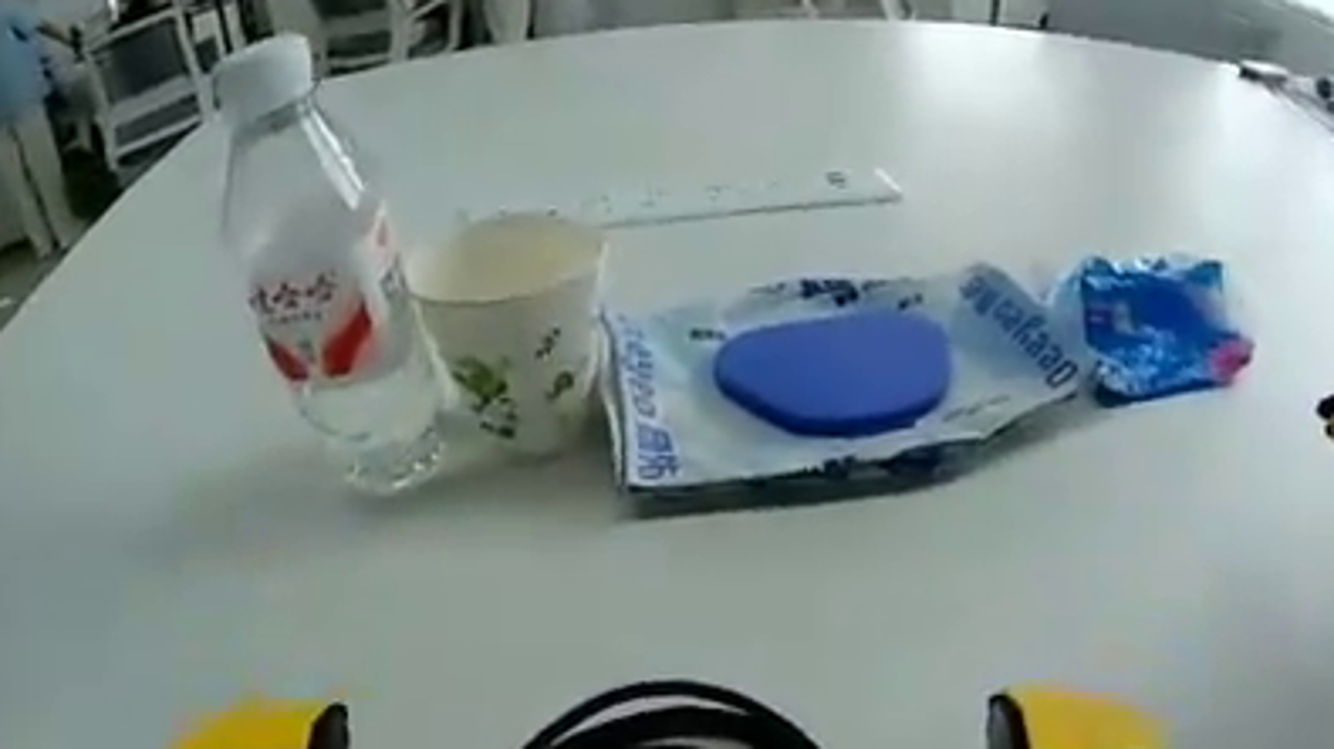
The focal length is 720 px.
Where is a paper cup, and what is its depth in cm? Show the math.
Location: (477, 274)
Edge pixels: (506, 217), (506, 443)
Apparent size = 443 - 217 = 226 px
Real size ≈ 8.8 cm
Distance = focal length · real size / apparent size = 720 · 8.8 / 226 = 28.0 cm
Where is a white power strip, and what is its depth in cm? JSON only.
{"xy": [822, 190], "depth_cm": 46.0}
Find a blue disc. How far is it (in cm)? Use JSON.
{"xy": [866, 369], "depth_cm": 29.9}
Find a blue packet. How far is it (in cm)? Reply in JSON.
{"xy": [1160, 325], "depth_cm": 31.9}
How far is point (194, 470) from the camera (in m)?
0.29
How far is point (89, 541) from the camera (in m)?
0.25
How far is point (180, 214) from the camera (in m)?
0.54
